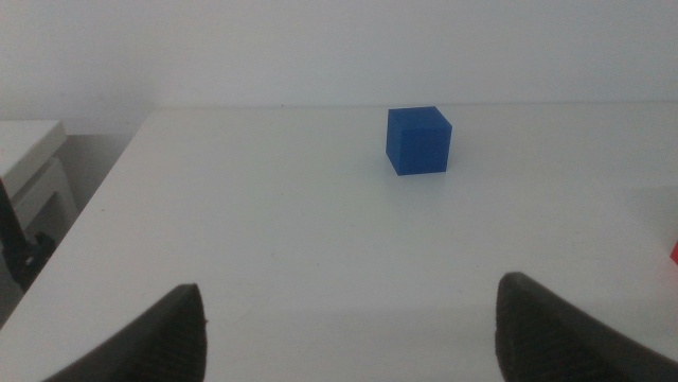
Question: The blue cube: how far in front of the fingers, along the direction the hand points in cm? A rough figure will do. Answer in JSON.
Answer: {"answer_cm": 35}

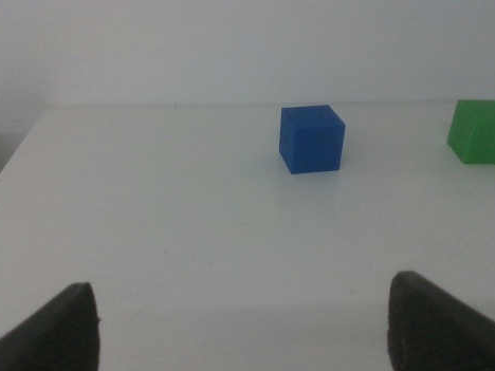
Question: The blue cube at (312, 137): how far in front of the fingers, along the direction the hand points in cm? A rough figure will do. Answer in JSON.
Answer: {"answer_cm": 35}

